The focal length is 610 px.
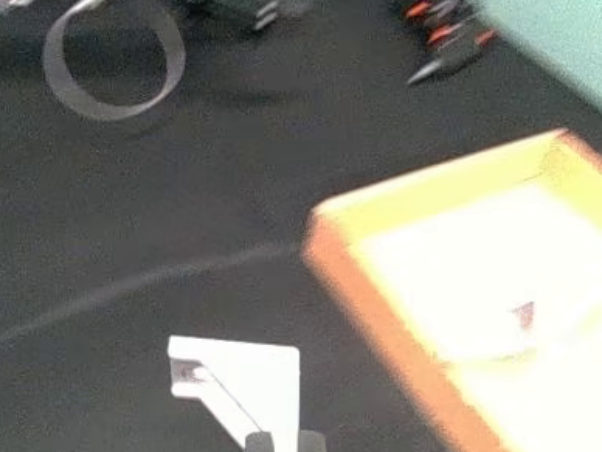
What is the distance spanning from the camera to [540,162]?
0.449 metres

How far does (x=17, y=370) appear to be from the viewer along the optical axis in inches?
11.07

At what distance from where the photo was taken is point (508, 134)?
50.0 cm

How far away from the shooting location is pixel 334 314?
0.341 m

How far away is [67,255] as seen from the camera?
33.4 cm

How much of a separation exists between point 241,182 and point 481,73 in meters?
0.272

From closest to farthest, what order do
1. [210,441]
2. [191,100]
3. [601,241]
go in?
[210,441] < [601,241] < [191,100]

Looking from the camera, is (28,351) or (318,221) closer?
(28,351)

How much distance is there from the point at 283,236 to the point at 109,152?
5.17 inches

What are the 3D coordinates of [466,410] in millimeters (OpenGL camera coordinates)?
(74, -84, -283)

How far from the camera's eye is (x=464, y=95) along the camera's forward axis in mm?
528

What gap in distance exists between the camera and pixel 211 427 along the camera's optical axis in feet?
0.924

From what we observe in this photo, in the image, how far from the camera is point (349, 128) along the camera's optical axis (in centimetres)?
46.8

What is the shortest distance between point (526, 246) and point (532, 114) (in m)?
0.164

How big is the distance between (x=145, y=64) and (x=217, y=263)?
20.8 centimetres

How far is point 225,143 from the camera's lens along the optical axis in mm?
427

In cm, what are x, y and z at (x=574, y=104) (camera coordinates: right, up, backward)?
(23.1, 10.3, -54.6)

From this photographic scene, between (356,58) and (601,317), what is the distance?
0.289 metres

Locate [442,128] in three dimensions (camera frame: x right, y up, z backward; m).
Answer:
(0.109, 0.076, -0.490)

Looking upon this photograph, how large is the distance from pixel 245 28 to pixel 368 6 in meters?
0.273

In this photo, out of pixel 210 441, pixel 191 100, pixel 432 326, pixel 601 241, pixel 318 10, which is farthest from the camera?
pixel 318 10

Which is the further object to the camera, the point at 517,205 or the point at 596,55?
the point at 596,55

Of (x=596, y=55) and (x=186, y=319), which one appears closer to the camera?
(x=186, y=319)
